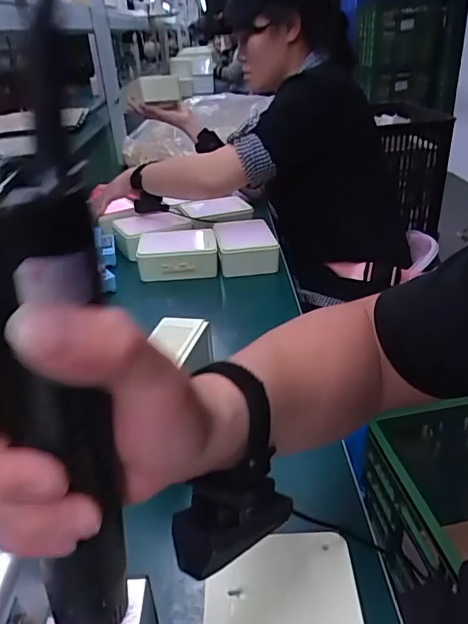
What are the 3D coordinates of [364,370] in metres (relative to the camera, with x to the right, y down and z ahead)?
(0.096, 0.044, 0.360)

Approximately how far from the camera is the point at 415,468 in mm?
1037

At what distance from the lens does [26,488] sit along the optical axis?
0.530 feet

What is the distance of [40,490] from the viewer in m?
0.163

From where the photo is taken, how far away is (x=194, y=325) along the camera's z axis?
0.536 metres

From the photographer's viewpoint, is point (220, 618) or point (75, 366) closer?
point (75, 366)

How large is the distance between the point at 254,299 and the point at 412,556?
21.13 inches

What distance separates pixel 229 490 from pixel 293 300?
65.6 cm

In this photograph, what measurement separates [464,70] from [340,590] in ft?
8.521

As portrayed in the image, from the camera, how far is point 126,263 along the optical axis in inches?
36.84

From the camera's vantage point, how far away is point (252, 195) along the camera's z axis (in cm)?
104.5

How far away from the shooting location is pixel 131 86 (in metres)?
1.038

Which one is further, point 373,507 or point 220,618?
point 373,507

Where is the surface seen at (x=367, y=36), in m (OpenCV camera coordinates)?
(0.680, -1.411, 2.492)

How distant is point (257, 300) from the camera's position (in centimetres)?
86.3

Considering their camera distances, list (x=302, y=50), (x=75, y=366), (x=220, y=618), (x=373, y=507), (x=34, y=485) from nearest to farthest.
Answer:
1. (x=75, y=366)
2. (x=34, y=485)
3. (x=220, y=618)
4. (x=302, y=50)
5. (x=373, y=507)

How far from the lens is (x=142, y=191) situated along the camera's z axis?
0.934 metres

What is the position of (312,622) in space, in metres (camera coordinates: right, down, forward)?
(0.050, 0.199, 0.313)

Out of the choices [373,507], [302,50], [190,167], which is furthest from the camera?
[373,507]

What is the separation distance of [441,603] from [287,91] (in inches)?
30.28

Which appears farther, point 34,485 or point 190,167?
point 190,167

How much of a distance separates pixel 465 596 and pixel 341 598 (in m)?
0.201

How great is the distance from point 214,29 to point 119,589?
925mm
